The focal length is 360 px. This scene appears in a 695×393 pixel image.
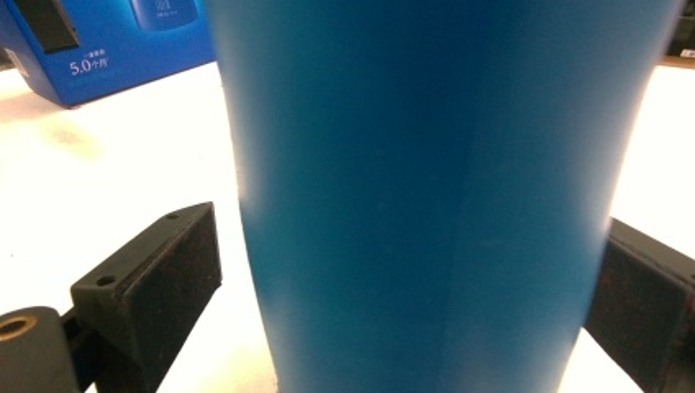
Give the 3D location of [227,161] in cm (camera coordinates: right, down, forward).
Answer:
(-8.0, -2.3, 23.8)

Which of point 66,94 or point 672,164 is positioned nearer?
point 672,164

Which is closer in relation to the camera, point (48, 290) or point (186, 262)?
point (186, 262)

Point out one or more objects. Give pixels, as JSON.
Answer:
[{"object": "bottle", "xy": [426, 164]}]

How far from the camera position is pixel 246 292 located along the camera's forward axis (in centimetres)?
15.1

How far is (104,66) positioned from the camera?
34.0cm

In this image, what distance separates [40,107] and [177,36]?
5.86 inches

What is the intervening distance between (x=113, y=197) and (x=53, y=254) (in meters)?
0.046

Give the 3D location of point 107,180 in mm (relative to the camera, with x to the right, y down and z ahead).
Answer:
(-154, -10, 227)

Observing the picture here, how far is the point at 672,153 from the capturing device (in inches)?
8.57

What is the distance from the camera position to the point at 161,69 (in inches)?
15.10

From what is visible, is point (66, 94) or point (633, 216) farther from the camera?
point (66, 94)

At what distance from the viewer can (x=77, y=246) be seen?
0.179 metres

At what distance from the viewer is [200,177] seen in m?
0.223

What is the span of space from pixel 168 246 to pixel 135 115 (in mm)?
295

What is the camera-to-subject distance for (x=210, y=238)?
9.0 cm

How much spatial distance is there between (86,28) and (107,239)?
0.247 m

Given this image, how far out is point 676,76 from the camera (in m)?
0.315
